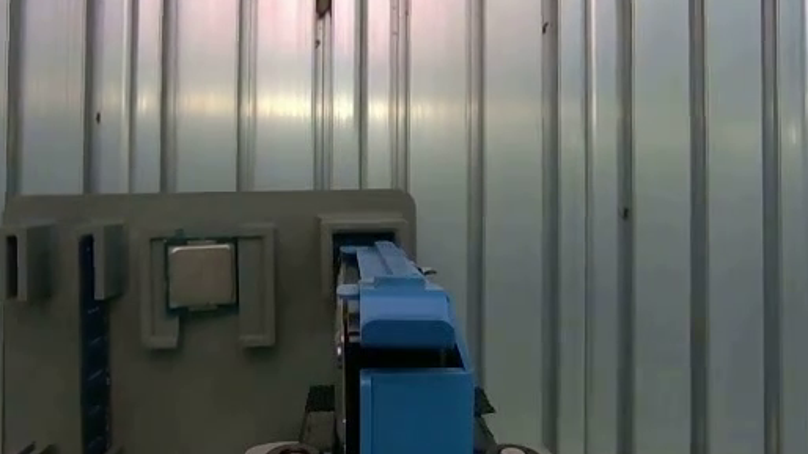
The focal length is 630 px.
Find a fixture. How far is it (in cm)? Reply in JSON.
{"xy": [49, 385], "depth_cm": 31.2}
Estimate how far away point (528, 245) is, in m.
0.328
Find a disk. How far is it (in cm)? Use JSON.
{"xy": [404, 395], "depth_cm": 11.4}
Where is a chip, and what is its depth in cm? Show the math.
Position in the image: (202, 275)
Opposite edges: (202, 241), (202, 310)
Apparent size = 310 - 241 = 69 px
Actual size ≈ 3.4 cm
Distance = focal length × actual size / apparent size = 630 × 3.4 / 69 = 31.0 cm
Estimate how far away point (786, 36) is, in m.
0.334
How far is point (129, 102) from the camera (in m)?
0.326
